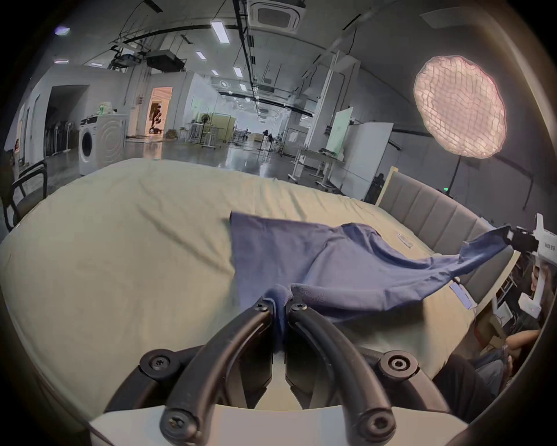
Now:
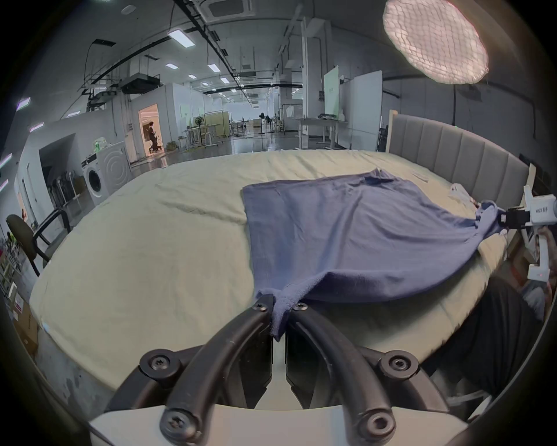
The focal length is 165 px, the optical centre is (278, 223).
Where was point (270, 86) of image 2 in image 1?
[283, 106]
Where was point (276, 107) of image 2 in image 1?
[281, 128]
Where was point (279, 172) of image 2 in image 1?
[268, 207]
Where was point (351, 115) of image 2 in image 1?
[350, 157]
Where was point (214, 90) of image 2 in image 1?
[230, 93]
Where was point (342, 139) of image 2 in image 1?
[335, 177]
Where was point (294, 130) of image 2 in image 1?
[291, 156]
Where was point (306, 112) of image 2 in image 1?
[308, 142]
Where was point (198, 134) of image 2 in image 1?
[200, 131]
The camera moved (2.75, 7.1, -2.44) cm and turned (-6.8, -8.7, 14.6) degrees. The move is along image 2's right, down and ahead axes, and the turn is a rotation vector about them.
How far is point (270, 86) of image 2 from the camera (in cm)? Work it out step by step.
Match in image 1: (283, 106)
Lens distortion: too large to triangulate
Depth by eye: about 542.6 cm
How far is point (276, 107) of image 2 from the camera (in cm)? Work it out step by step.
Match in image 1: (281, 128)
Lens distortion: too large to triangulate
Depth by eye: about 599.1 cm
